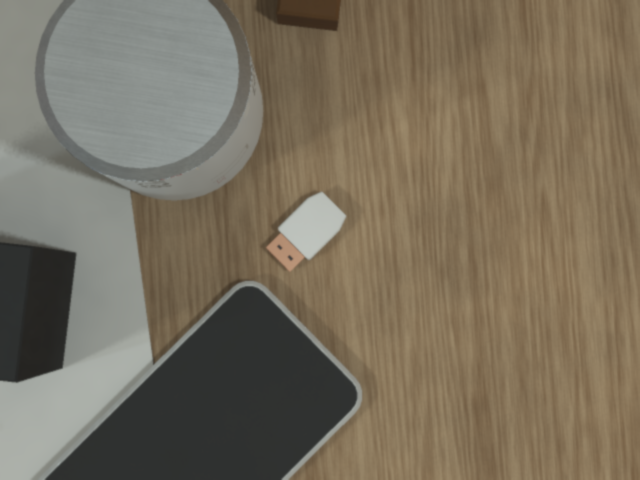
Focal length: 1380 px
Looking at the can and the plug, the one further back is the plug.
